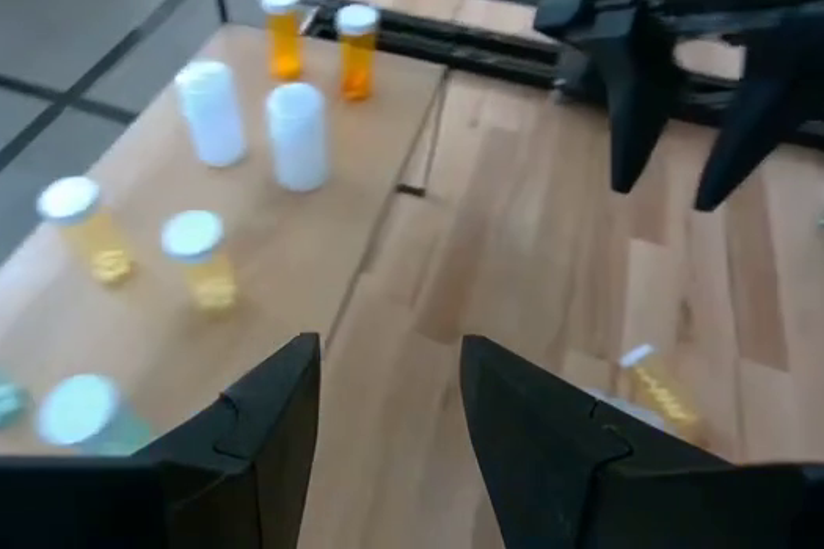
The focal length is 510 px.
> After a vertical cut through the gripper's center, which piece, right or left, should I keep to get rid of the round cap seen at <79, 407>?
Right.
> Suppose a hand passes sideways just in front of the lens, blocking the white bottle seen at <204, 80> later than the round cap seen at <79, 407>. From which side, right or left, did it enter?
Left.
